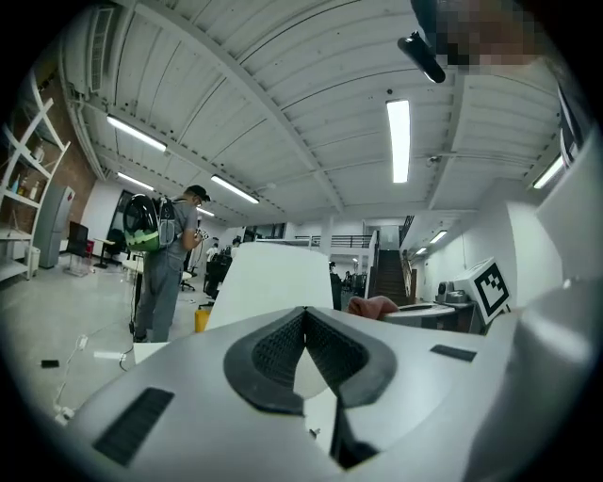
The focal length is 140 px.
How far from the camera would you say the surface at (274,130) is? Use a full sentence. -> Seen from the camera, the surface at (274,130) lies at a depth of 1732 millimeters.
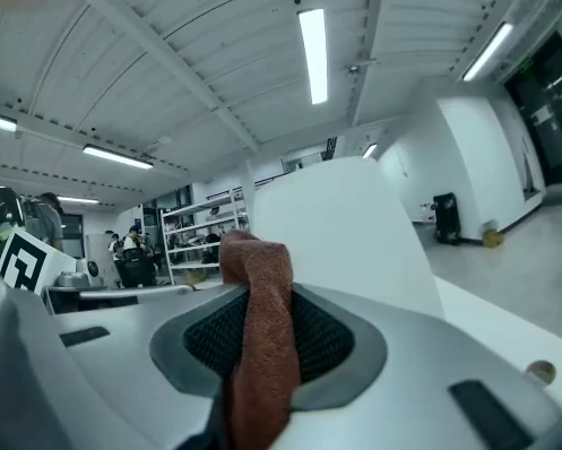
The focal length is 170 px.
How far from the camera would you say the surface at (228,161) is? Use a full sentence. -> Seen from the camera, the surface at (228,161) lies at a depth of 3508 millimeters.
